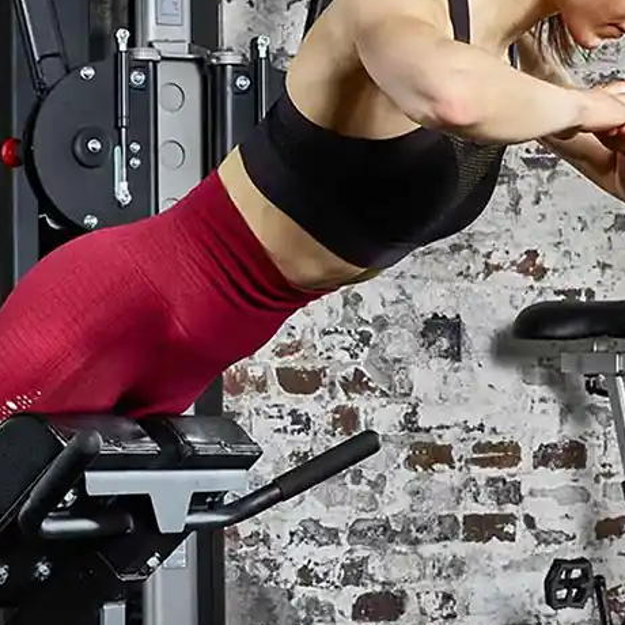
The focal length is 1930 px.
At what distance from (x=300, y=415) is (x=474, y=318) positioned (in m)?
0.50

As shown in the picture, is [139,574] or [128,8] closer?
[139,574]

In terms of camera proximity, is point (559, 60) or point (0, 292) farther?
point (0, 292)

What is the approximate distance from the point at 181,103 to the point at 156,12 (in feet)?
0.67

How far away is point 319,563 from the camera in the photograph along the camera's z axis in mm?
4405

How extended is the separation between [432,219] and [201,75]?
177cm

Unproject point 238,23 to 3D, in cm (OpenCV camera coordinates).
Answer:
(-17, -65, 444)

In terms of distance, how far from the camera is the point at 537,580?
15.1 feet

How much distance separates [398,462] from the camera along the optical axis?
449cm

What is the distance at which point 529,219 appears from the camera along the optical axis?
4652mm

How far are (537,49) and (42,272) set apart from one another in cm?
70

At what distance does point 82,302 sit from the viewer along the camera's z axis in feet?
7.37

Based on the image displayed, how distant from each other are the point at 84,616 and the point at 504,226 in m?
2.61

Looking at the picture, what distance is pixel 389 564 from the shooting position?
447 centimetres

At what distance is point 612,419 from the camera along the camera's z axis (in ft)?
15.2

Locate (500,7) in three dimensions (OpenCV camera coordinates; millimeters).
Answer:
(218, -354, 2295)

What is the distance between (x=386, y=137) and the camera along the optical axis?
7.24 feet

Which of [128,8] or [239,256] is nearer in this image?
[239,256]

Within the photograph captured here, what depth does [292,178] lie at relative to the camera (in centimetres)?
222

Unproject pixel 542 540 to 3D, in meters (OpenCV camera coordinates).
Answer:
(0.55, 0.54, 4.62)

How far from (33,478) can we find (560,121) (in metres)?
0.67
